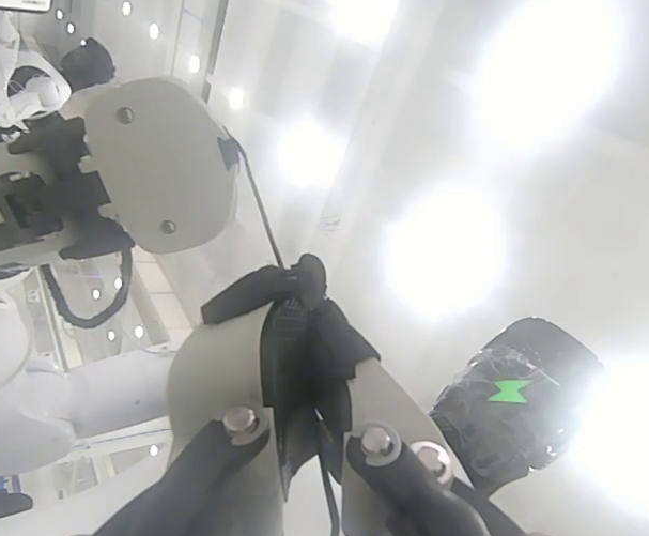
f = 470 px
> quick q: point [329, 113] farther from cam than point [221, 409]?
yes
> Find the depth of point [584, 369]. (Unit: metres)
0.44m.
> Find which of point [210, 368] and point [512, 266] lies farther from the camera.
Point [512, 266] is deeper.
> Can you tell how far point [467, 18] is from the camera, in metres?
Roughly 3.08m from the viewpoint.
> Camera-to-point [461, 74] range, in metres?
I'd say 3.08m.
